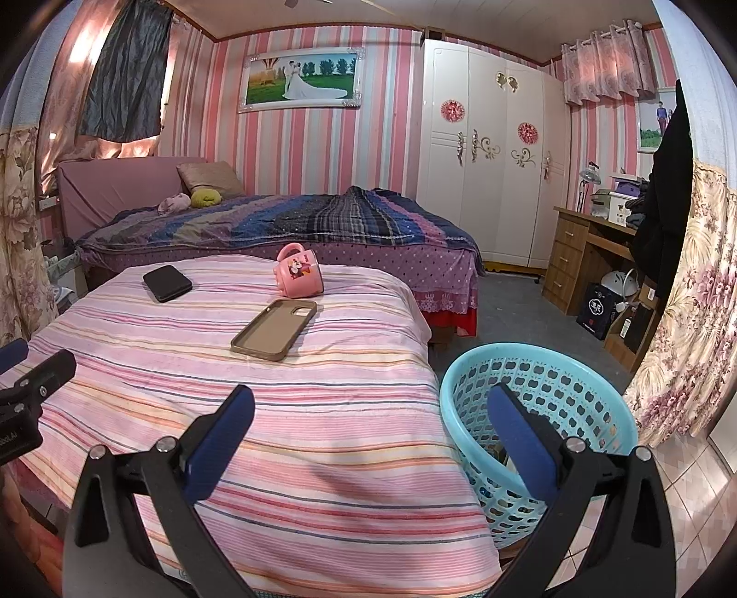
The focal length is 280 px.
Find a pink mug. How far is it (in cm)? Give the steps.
Pixel: (298, 275)
Endpoints: (275, 276), (318, 265)
Apparent size = √((318 − 275)² + (276 − 265)²) = 44 px
Actual size ≈ 7.6 cm
Depth = focal length × actual size / apparent size = 280 × 7.6 / 44 = 48.4 cm
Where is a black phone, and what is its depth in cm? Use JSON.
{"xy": [167, 283], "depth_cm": 47.3}
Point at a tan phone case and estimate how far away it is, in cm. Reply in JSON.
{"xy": [277, 326], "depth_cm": 38.7}
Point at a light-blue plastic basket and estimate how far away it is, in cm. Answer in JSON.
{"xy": [556, 387], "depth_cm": 33.8}
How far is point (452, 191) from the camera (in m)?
2.257
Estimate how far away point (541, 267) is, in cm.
250.8
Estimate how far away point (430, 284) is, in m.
1.070
